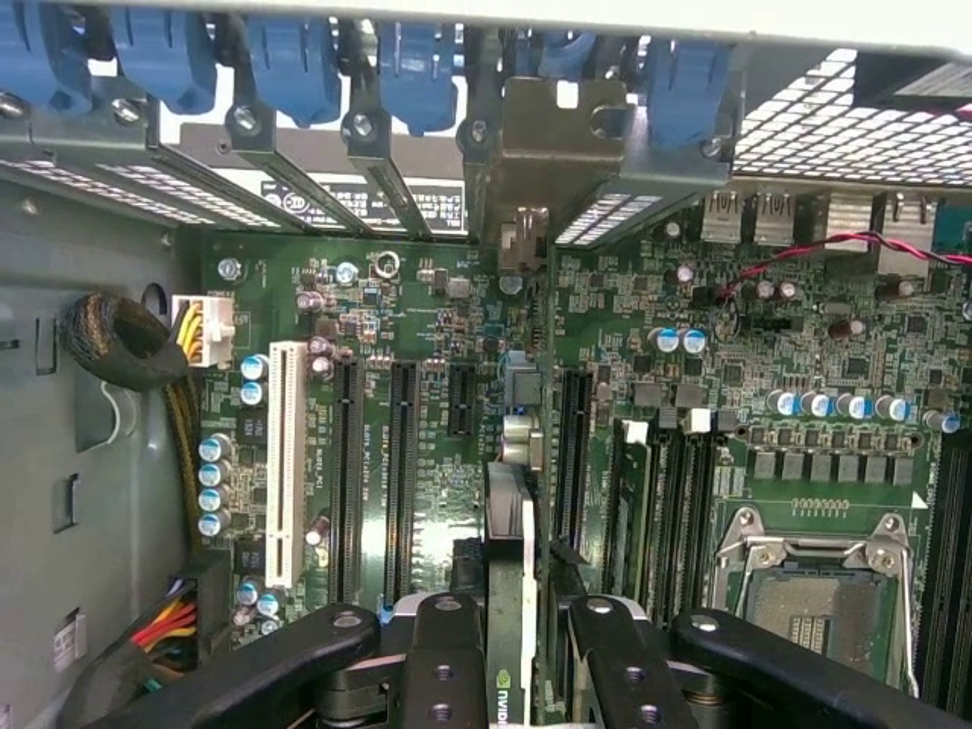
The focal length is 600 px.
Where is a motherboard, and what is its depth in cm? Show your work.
Position in the image: (740, 426)
Endpoints: (204, 402), (941, 455)
Apparent size = √((941 − 204)² + (455 − 402)²) = 739 px
True size ≈ 27.3 cm
Depth = focal length × true size ÷ apparent size = 600 × 27.3 ÷ 739 = 22.2 cm
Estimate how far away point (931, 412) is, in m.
0.22
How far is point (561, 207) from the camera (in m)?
0.14
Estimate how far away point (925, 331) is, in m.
0.22
